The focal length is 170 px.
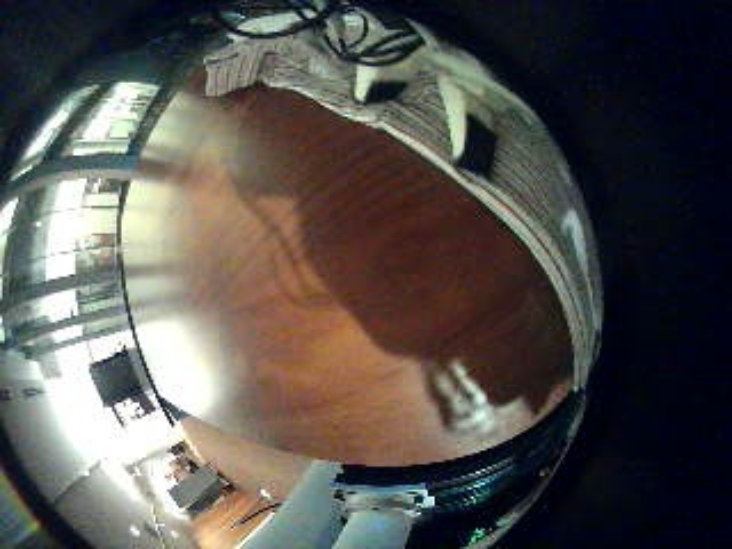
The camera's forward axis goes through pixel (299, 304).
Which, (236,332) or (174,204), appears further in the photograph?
(174,204)

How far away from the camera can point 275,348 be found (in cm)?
8.5

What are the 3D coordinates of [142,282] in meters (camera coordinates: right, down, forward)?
(-0.252, -0.036, 0.217)

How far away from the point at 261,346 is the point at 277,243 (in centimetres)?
5.4

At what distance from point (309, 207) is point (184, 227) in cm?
11.2

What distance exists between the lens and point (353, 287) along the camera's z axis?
6.0 centimetres

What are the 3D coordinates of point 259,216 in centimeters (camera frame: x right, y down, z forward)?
(-1.8, -4.2, 7.5)

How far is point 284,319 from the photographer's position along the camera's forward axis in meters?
0.079

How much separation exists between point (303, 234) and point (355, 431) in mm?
95

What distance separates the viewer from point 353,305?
0.202 ft

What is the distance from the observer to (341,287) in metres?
0.062

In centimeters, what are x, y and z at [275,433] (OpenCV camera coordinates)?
(-1.6, 9.2, 10.3)

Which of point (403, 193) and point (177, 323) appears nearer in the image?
point (403, 193)

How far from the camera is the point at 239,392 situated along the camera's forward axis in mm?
113

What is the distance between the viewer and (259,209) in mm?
75

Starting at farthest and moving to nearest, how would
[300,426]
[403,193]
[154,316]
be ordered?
[154,316] → [300,426] → [403,193]

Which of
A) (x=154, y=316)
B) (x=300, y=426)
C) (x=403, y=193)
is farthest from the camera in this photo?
(x=154, y=316)

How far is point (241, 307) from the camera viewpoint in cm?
9.3

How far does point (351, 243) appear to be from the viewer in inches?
2.27

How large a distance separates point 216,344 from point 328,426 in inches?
3.60

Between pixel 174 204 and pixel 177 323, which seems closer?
pixel 174 204

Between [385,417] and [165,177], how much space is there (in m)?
0.277

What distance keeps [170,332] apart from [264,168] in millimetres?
194
